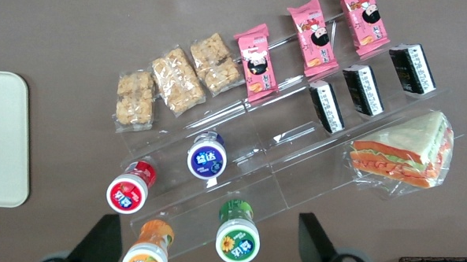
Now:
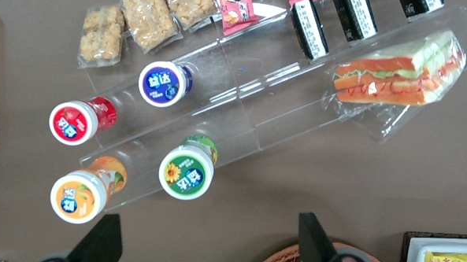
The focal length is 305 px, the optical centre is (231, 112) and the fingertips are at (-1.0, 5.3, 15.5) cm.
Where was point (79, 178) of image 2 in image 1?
[147, 251]
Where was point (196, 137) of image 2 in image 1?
[236, 202]
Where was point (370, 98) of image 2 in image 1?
[382, 173]
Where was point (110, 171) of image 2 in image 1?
[163, 235]
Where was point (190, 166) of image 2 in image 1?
[243, 238]
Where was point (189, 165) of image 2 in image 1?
[242, 237]
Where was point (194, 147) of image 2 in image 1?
[243, 220]
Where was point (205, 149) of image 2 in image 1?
[248, 217]
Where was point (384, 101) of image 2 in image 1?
[394, 177]
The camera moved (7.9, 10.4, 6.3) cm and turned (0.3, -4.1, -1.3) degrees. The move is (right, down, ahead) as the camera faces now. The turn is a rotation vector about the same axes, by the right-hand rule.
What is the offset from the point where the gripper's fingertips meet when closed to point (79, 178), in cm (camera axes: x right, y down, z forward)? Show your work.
In image 1: (147, 251)
Lens distortion: small
Corrected for the turn = (147, 251) rotated by (-0.3, 4.1, 1.3) degrees = (167, 249)
Parallax in x = 167 - 79 = 88 px
Pixels from centre = 167 - 231 = -64 px
Depth = (focal length * move right - pixels from centre * move ahead) / parallax = (305 * 7.9 - (-64) * 6.3) / 88 = (2409.5 - (-403.2)) / 88 = 2812.7 / 88 = 32.0 cm
Right of the camera ~ -16.2 cm
Down from the camera ~ 7.1 cm
From the fingertips = (right, down, depth) - fingertips = (-16.2, 7.1, 32.0) - (-1.0, 5.3, 15.5) = (-15.2, 1.8, 16.5) cm
Between the fingers? no
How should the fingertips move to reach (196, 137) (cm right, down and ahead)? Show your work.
In image 1: (236, 202)
Lens distortion: small
Corrected for the turn = (236, 202) rotated by (-0.3, 4.1, 1.3) degrees = (256, 204)
Parallax in y = 204 - 137 = 67 px
Pixels from centre = 204 - 112 = 92 px
Depth = (focal length * move down - pixels from centre * move ahead) / parallax = (305 * 10.4 - 92 * 6.3) / 67 = (3172 - 579.6) / 67 = 2592.4 / 67 = 38.7 cm
Right of the camera = (x - centre x) * depth / focal length = (196 - 231) * 38.7 / 305 = -4.4 cm
Down from the camera = (y - centre y) * depth / focal length = (137 - 112) * 38.7 / 305 = 3.2 cm
From the fingertips = (right, down, depth) - fingertips = (-4.4, 3.2, 38.7) - (-1.0, 5.3, 15.5) = (-3.4, -2.1, 23.2) cm
Between the fingers? no
